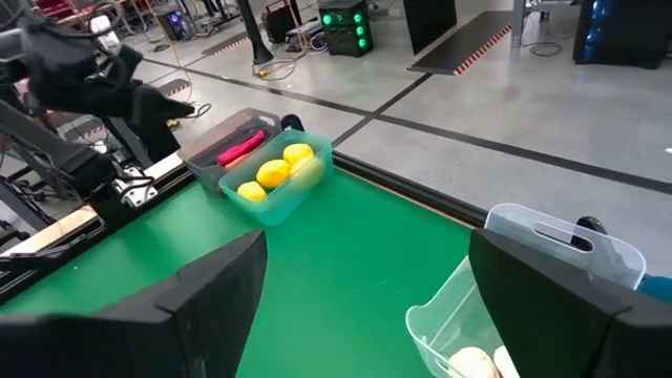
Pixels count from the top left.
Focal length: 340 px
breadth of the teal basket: 19.9cm.
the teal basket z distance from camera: 57.6cm.
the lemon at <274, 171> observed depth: 64.0cm.
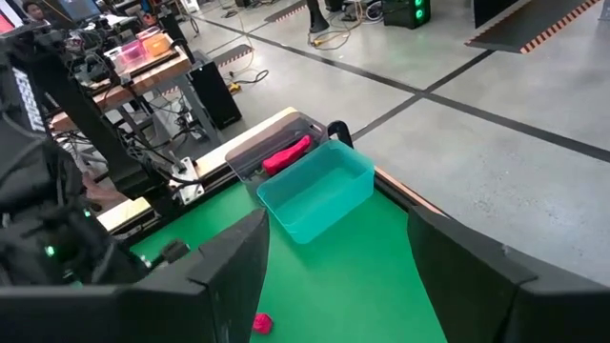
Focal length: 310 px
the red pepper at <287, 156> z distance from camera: 67.9cm.
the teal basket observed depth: 61.9cm.
